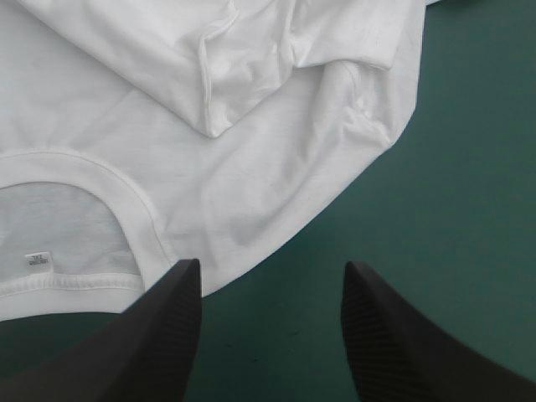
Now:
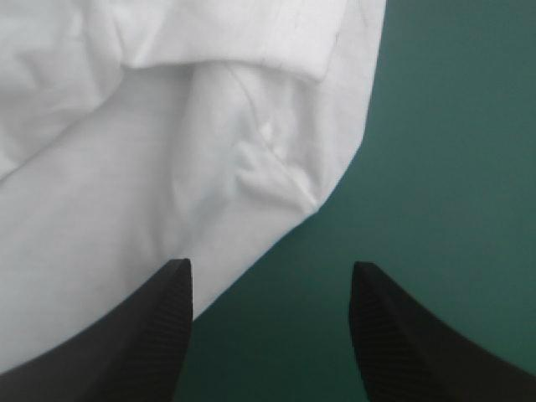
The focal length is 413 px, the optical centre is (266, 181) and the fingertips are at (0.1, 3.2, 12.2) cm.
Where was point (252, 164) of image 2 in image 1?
[352, 120]
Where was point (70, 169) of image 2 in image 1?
[257, 126]
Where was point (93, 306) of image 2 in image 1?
[269, 192]
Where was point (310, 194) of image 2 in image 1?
[386, 136]
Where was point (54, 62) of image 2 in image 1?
[263, 66]
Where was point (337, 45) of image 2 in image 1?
[397, 54]
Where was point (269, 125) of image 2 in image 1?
[361, 99]
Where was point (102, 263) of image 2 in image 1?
[273, 173]
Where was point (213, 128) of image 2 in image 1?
[334, 97]
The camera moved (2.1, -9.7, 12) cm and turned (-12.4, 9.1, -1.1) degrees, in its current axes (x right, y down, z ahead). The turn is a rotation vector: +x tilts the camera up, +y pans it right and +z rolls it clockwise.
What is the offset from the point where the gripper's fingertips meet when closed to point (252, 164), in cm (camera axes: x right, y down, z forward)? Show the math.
Same point in image 1: (352, 120)
Lens distortion: small
Without the rotation = (352, 120) rotated by (12.4, -9.1, 1.1) degrees = (290, 27)
Shift in y = 27 - 164 = -137 px
Pixels from centre = 27 - 181 = -154 px
Depth = (focal length × move down - pixels from centre × move ahead) / shift = (413 × (-9.7) - (-154) × 12) / (-137) = (-4006.1 - (-1848)) / (-137) = -2158.1 / (-137) = 15.8 cm
Right of the camera = (x - centre x) × depth / focal length = (252 - 266) × 15.8 / 413 = -0.5 cm
Down from the camera = (y - centre y) × depth / focal length = (164 - 181) × 15.8 / 413 = -0.7 cm
Offset = (right, down, depth) - fingertips = (-0.5, -0.7, 15.8) - (0.1, 3.2, 12.2) = (-0.6, -3.9, 3.6) cm
Is that point where the fingertips would close? no
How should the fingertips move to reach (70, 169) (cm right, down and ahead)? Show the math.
Same point in image 1: (257, 126)
Lens distortion: small
Without the rotation = (257, 126) rotated by (12.4, -9.1, 1.1) degrees = (190, 28)
Shift in y = 28 - 169 = -141 px
Pixels from centre = 28 - 181 = -153 px
Depth = (focal length × move down - pixels from centre × move ahead) / shift = (413 × (-9.7) - (-153) × 12) / (-141) = (-4006.1 - (-1836)) / (-141) = -2170.1 / (-141) = 15.4 cm
Right of the camera = (x - centre x) × depth / focal length = (70 - 266) × 15.4 / 413 = -7.3 cm
Down from the camera = (y - centre y) × depth / focal length = (169 - 181) × 15.4 / 413 = -0.4 cm
Offset = (right, down, depth) - fingertips = (-7.3, -0.4, 15.4) - (0.1, 3.2, 12.2) = (-7.4, -3.6, 3.2) cm
Is that point where the fingertips would close? no
